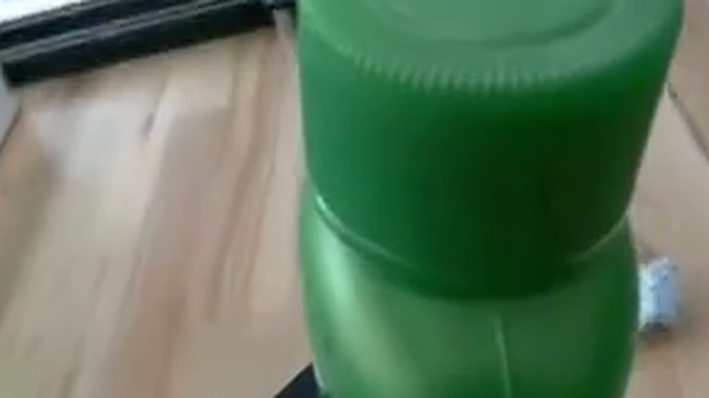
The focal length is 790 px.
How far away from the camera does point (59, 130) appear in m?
0.485

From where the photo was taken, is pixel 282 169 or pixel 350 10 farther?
pixel 282 169

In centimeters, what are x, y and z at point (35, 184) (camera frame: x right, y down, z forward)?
(-17.7, -0.8, 44.2)

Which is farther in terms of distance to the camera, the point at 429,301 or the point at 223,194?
the point at 223,194

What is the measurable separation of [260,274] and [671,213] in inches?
6.57

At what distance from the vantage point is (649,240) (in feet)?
0.973

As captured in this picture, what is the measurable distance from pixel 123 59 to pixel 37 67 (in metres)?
0.059

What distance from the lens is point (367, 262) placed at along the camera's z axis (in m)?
0.053

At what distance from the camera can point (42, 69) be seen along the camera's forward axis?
1.778ft

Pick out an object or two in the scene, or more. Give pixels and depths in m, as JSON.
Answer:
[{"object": "round screw cap", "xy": [475, 264], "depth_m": 0.051}]

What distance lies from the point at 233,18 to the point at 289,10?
0.155 ft

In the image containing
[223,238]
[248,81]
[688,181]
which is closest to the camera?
[688,181]

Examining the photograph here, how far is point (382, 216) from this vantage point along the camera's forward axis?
0.163 feet

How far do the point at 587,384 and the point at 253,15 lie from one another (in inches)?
19.40

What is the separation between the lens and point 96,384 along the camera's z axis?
307mm

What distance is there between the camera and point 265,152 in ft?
1.344

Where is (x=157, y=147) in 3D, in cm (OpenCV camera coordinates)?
(-10.8, -2.8, 44.1)

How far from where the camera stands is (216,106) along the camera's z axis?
460 millimetres
